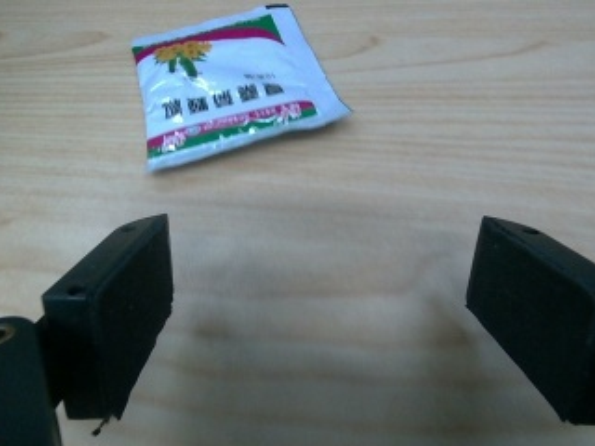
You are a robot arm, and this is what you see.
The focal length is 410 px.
<question>Using depth, how far is the sachet @ (x=235, y=84) from the surface at (x=566, y=166)? Answer in cm. No need to be exact. Tell me briefly.</question>
<answer>roughly 12 centimeters</answer>
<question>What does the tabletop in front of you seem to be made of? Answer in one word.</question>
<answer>Wood</answer>
<question>Compute the norm of the vector from the surface at (x=480, y=333) to the surface at (x=305, y=173). Answer in cm. No need to be exact. Tell me briefly.</question>
<answer>Roughly 7 centimeters.</answer>
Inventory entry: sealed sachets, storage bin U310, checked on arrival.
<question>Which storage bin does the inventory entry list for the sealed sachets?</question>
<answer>The entry lists storage bin U310.</answer>
<question>Verify: the surface at (x=216, y=368) has smaller depth from the camera than the sachet @ (x=235, y=84).</question>
<answer>yes</answer>
<question>The surface at (x=337, y=157) and the surface at (x=80, y=398): distance? Answer in cm. No need to be exact. Answer in a sentence.</question>
<answer>I'd say 10 centimeters.</answer>
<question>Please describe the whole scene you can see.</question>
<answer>A mostly white sachet with green and magenta bands, dark printed characters and a picture of yellow-orange flowers lies on a light surface with wood grain. The two dark jaws of your gripper are open at the left and right of the view, with nothing between them.</answer>
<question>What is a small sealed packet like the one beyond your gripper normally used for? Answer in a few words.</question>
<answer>Holding a single portion of something</answer>
